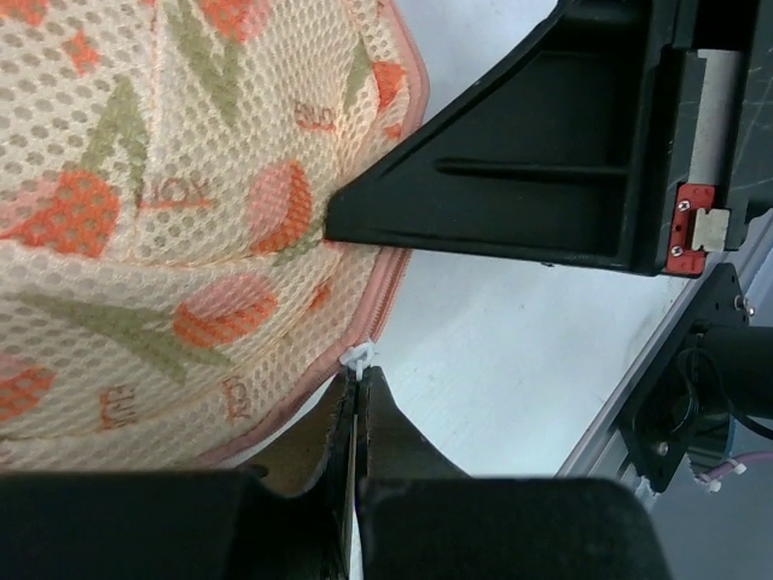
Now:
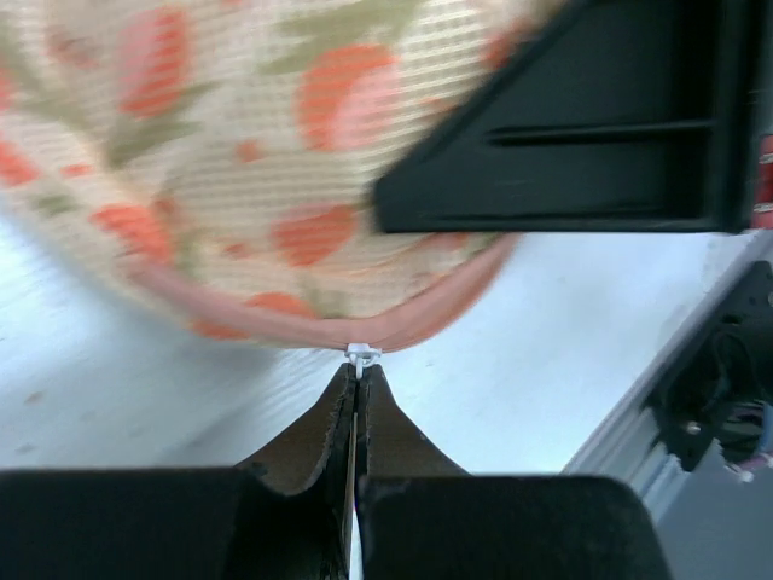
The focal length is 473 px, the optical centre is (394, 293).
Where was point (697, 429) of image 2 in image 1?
[666, 449]
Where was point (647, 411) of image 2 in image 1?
[617, 434]
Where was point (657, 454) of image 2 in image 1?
[629, 477]
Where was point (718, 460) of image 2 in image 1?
[688, 474]
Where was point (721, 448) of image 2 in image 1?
[690, 463]
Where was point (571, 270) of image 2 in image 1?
[532, 292]
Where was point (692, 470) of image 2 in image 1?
[663, 491]
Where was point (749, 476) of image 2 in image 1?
[717, 485]
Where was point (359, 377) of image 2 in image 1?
on the gripper
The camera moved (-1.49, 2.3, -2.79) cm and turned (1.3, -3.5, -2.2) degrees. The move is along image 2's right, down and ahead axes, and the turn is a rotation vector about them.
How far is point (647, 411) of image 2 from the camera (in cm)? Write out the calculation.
Same point in image 1: (617, 434)
Lens distortion: small
With the camera's turn undone = (617, 434) rotated by (-1.3, 3.5, 2.2) degrees = (649, 460)
Disparity in y = 460 - 411 = 49 px
Pixels from centre = 460 - 293 = 167 px
Depth = (focal length * move down - pixels from centre * move ahead) / disparity = (473 * 2.3 - 167 * (-2.79)) / 49 = (1087.9 - (-465.93)) / 49 = 1553.83 / 49 = 31.7 cm
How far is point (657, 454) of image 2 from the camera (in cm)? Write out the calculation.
Same point in image 1: (629, 477)
Lens distortion: small
With the camera's turn undone = (629, 477) rotated by (-1.3, 3.5, 2.2) degrees = (661, 506)
Disparity in y = 506 - 454 = 52 px
Pixels from centre = 506 - 293 = 213 px
Depth = (focal length * move down - pixels from centre * move ahead) / disparity = (473 * 2.3 - 213 * (-2.79)) / 52 = (1087.9 - (-594.27)) / 52 = 1682.17 / 52 = 32.3 cm
